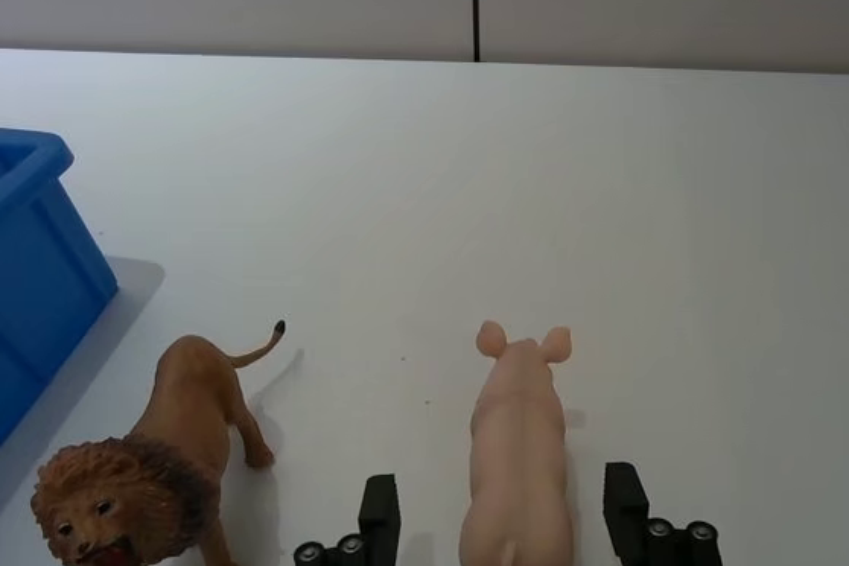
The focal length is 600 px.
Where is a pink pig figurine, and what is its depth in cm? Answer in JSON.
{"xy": [519, 429], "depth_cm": 17.3}
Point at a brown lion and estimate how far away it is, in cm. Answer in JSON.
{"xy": [146, 458], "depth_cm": 14.5}
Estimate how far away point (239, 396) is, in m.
0.200
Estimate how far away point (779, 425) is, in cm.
22.0
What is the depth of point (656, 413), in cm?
22.5
